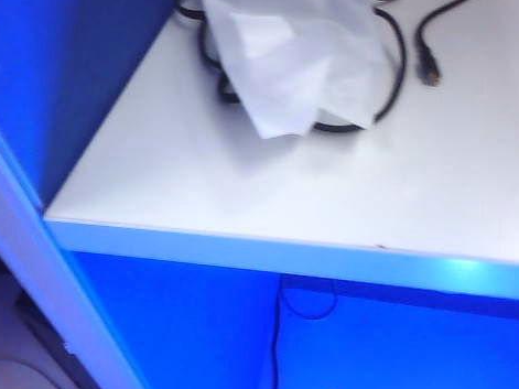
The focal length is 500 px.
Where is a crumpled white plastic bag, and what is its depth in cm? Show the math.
Location: (288, 30)
Edges: (211, 40), (376, 22)
Size in pixels = √((376 − 211)² + (40 − 22)²) = 166 px
Real size ≈ 10.1 cm
Depth = focal length × real size / size in pixels = 500 × 10.1 / 166 = 30.4 cm
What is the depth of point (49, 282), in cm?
28.2
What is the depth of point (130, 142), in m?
0.294
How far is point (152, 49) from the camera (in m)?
0.363
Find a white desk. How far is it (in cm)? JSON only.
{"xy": [472, 158], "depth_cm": 25.8}
